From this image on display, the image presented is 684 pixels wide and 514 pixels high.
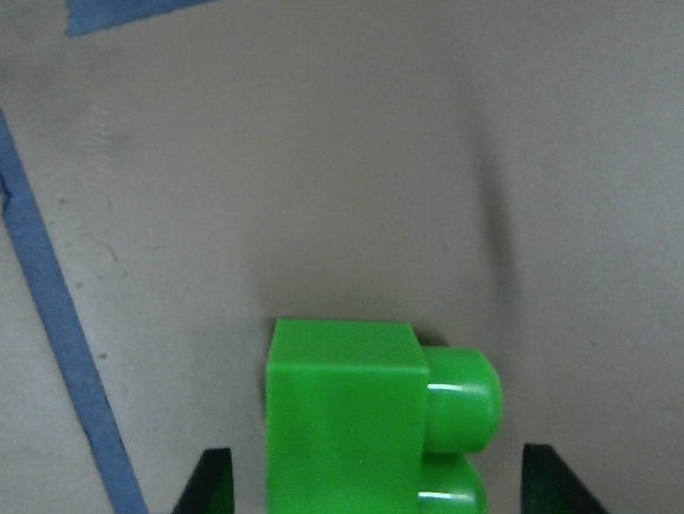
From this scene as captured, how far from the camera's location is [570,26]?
0.457 feet

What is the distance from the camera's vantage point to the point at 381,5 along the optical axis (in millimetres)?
137

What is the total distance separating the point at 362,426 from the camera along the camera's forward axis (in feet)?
0.415

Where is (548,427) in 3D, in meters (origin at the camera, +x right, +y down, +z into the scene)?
(0.062, 0.051, 0.165)

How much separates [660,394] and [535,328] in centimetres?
4.4

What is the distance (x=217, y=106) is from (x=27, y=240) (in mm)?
63

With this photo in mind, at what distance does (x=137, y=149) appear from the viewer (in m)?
0.143

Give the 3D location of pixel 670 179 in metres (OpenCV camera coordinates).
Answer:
(0.088, -0.021, 0.149)

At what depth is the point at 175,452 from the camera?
164 millimetres

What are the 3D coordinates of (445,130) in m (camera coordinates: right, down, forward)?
(0.027, -0.033, 0.144)

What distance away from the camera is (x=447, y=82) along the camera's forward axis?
14.2 cm

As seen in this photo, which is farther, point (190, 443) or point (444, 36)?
point (190, 443)

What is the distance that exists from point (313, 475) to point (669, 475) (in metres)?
0.116

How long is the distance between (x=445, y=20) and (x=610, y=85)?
0.150 feet

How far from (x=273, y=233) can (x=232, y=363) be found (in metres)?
0.040

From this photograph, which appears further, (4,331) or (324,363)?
(4,331)

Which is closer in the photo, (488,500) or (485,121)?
(485,121)

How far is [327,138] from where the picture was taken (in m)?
0.144

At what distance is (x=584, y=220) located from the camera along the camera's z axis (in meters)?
0.151

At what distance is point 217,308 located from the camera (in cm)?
15.4

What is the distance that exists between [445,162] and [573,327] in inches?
2.38
